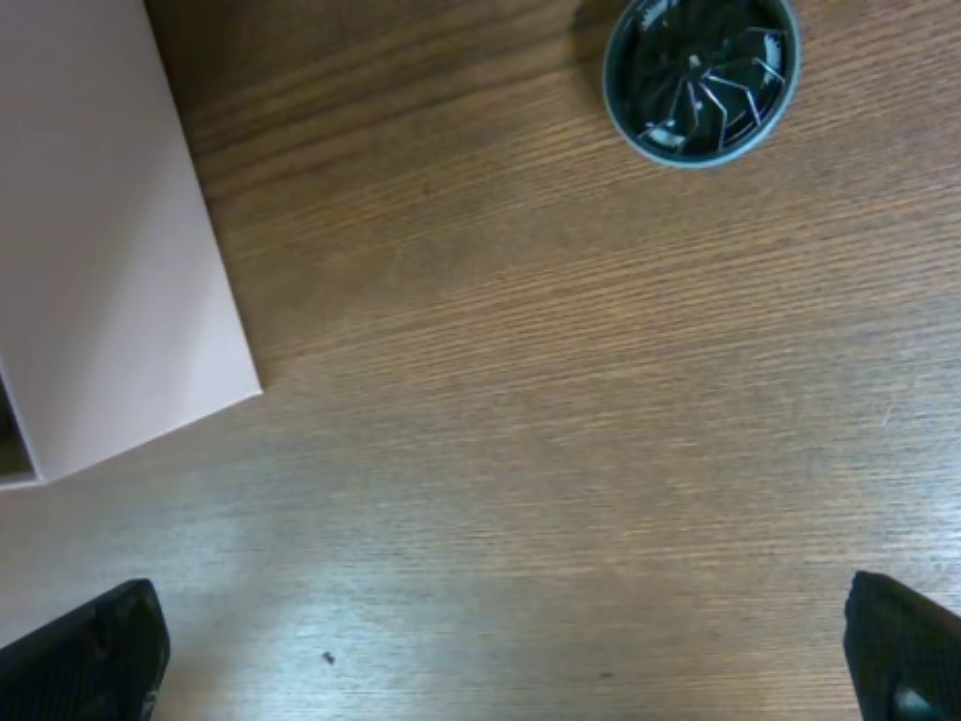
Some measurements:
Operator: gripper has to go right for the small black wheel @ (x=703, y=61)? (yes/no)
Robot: yes
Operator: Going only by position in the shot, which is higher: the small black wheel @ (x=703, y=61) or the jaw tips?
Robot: the small black wheel @ (x=703, y=61)
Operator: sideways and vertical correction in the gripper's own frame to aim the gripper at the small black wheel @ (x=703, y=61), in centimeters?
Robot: right: 5.7; up: 7.2
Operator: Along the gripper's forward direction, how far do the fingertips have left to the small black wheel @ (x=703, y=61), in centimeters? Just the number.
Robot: 12.6
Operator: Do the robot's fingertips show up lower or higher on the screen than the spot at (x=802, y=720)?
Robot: higher
